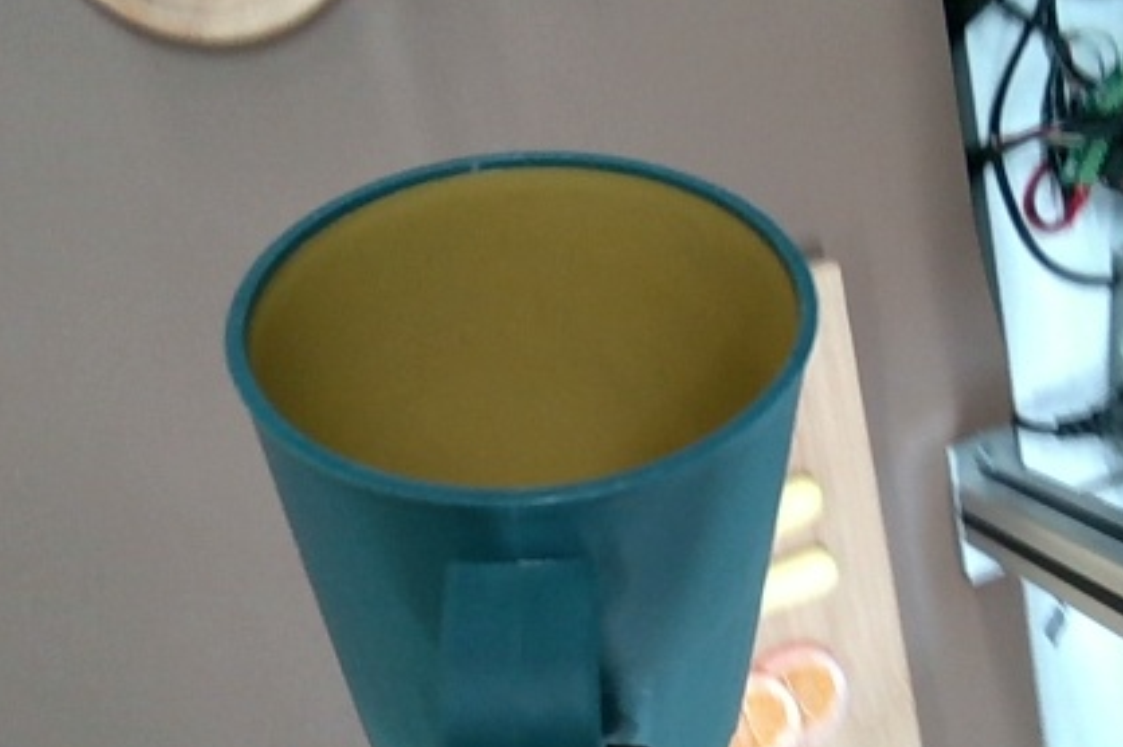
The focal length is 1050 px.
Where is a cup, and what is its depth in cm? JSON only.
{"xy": [519, 364], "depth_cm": 19.4}
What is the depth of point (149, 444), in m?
0.456
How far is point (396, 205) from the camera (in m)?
0.170
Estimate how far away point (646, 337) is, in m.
0.186
